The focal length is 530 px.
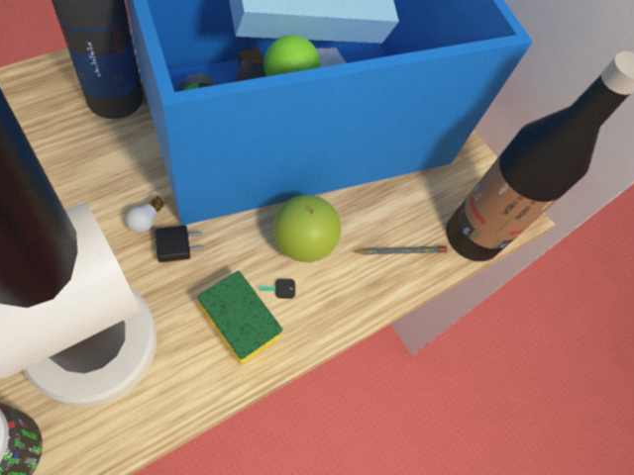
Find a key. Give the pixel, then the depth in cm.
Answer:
[282,288], 61.7 cm

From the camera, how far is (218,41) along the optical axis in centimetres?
72.5

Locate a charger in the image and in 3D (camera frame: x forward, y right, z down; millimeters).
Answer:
(174, 243), at (606, -166, 7)

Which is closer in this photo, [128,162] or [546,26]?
[128,162]

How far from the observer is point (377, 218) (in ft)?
2.251

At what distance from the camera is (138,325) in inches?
21.24

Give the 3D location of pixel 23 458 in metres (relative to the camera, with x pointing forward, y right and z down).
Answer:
(0.454, -0.261, 0.197)

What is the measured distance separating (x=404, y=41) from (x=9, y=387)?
662mm

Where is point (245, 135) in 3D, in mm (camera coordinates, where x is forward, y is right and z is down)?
(520, -72, -102)

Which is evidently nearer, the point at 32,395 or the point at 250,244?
the point at 32,395

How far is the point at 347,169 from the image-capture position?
656 millimetres

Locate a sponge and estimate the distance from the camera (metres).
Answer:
[240, 317], 0.564 metres

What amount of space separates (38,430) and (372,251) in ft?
1.348

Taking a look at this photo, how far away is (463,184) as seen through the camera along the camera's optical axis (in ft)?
2.402

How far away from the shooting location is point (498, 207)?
0.579 m

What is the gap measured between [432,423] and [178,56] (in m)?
1.136

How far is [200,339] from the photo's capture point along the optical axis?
0.578 meters

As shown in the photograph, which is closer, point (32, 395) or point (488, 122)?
point (32, 395)

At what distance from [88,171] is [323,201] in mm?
302

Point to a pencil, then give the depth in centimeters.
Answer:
(403,250), 66.0 centimeters

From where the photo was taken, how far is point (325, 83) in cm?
49.4
